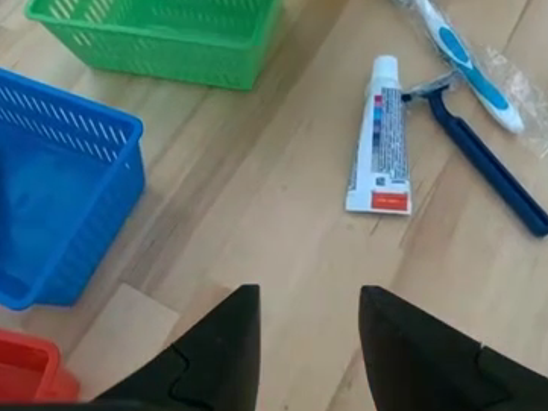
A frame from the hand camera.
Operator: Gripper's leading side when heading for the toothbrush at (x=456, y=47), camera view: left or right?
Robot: right
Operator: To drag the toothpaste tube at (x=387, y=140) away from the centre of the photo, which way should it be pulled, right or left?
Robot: right
